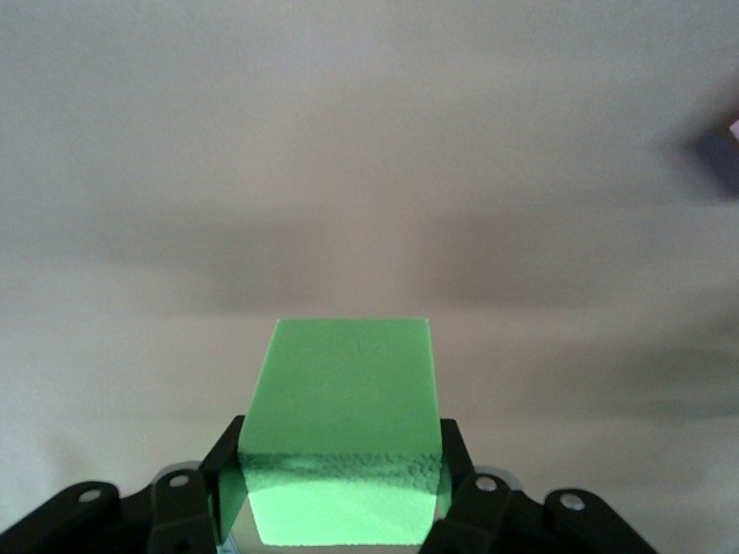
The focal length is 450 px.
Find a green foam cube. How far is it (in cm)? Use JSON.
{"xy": [343, 443], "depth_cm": 13.1}
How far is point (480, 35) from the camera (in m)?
0.221
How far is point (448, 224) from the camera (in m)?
0.285
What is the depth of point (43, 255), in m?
0.305
